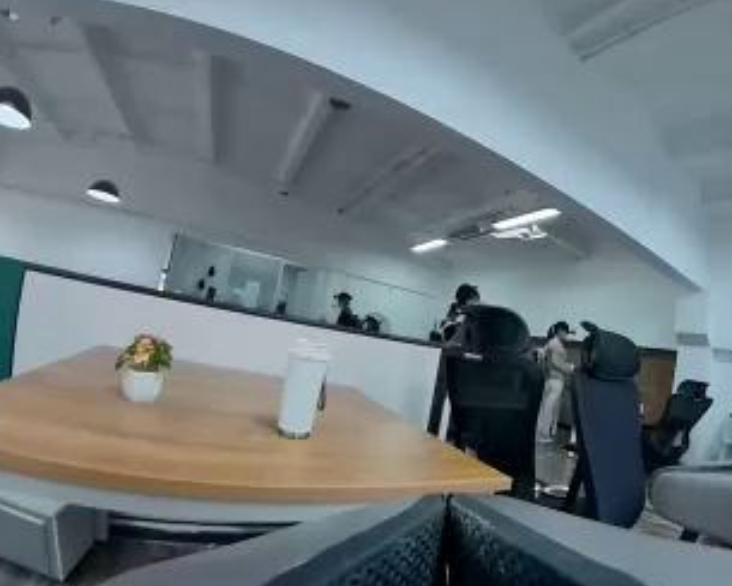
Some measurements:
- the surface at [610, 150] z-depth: 2.5 meters.
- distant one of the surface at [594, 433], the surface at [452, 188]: The surface at [452, 188].
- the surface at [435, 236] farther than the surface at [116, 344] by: 5.0 meters.
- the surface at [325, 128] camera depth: 4.7 meters.
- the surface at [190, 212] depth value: 6.0 meters.
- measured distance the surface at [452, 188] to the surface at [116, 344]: 5.0 meters.
